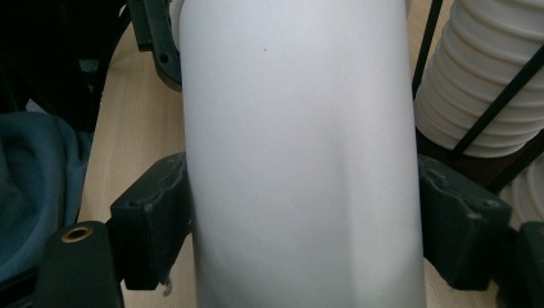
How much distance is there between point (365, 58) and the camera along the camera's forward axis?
6.6 centimetres

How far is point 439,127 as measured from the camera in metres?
0.209

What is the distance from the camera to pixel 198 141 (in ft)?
0.244

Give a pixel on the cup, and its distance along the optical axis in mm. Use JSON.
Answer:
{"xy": [295, 95], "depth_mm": 64}

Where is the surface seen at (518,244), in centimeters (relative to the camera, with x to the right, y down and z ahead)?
(5.3, 1.9, 5.9)

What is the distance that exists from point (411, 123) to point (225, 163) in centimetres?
5.1

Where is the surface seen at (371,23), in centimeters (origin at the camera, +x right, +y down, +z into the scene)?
(2.4, -3.1, 6.7)

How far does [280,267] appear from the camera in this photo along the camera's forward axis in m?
0.065

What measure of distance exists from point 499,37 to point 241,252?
0.171 meters

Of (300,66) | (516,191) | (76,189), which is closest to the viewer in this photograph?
(300,66)

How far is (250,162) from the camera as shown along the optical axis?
6.6cm

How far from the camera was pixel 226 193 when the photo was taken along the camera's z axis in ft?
0.225

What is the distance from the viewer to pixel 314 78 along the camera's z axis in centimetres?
6.3

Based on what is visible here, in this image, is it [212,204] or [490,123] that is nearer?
[212,204]

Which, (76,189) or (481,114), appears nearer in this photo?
(481,114)

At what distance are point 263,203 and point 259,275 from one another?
17mm

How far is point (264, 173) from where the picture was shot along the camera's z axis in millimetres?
65
